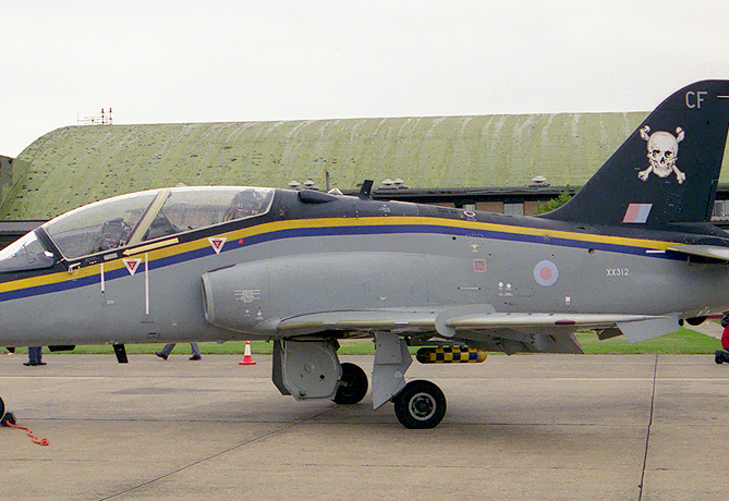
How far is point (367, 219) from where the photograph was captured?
10.6 metres

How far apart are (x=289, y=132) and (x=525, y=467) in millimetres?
47934

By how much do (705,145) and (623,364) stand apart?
25.8ft

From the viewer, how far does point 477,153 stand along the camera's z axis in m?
51.1

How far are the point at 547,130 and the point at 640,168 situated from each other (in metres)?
42.4

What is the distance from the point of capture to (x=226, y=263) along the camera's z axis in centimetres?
1025

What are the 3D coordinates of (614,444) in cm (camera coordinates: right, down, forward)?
(250, 195, 881)

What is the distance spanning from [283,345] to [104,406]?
3278 mm

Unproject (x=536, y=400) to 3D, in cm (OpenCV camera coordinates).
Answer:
(244, 213, 1245)

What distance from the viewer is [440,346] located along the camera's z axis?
10.5 meters

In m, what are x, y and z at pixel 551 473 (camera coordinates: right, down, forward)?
(1.58, 1.89, 7.41)

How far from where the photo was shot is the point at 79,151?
177 ft

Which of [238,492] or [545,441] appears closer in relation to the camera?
[238,492]

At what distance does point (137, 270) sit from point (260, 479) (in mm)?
3849

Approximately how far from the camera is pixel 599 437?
927 centimetres

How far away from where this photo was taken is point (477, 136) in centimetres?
5285

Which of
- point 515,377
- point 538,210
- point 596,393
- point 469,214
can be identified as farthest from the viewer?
point 538,210

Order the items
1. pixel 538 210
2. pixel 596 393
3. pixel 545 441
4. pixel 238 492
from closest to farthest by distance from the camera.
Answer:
1. pixel 238 492
2. pixel 545 441
3. pixel 596 393
4. pixel 538 210

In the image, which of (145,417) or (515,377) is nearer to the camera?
(145,417)

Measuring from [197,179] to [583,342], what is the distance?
97.9ft

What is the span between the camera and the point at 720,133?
1173 cm

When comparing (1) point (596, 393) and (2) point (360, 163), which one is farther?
(2) point (360, 163)

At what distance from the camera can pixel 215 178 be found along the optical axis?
49179mm
